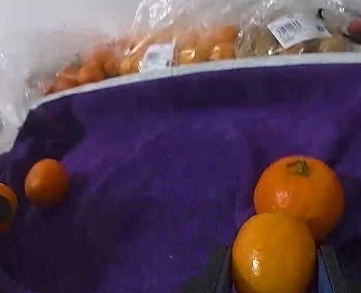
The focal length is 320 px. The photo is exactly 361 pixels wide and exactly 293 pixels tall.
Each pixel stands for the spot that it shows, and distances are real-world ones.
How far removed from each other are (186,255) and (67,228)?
0.352 feet

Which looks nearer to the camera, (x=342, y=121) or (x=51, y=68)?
(x=342, y=121)

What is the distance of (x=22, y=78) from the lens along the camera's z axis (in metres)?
0.371

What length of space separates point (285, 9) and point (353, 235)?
236 millimetres

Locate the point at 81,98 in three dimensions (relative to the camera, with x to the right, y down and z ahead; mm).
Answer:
(-110, -52, 334)

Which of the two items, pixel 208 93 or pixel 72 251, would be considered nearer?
pixel 72 251

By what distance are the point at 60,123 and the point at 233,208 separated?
223 mm

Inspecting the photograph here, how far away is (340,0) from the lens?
242mm

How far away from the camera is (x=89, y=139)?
319 millimetres

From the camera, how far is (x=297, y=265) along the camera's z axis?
94 mm

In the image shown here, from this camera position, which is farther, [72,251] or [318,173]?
[72,251]

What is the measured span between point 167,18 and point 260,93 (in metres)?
0.210

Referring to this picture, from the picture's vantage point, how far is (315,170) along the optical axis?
13.3 centimetres

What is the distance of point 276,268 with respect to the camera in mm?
93

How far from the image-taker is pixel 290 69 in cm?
22.0

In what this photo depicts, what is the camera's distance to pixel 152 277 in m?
0.165

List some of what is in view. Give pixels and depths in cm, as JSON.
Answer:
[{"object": "larger orange", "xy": [299, 192], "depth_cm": 12.9}, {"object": "towel", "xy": [164, 174], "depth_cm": 22.8}, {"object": "mandarin", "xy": [46, 181], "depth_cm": 24.4}]

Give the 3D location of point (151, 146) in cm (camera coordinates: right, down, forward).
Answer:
(-2.3, 0.0, 26.0)
